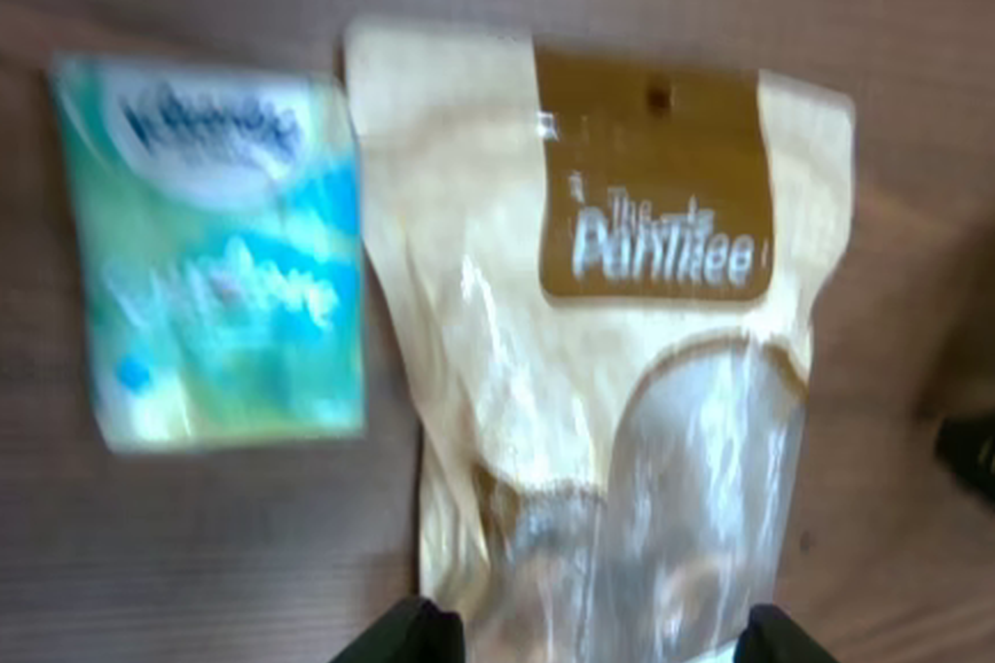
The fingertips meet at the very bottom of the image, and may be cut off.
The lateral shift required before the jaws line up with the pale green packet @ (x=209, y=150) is 7.2 cm left.
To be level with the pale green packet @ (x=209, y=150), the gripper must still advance 7.4 cm.
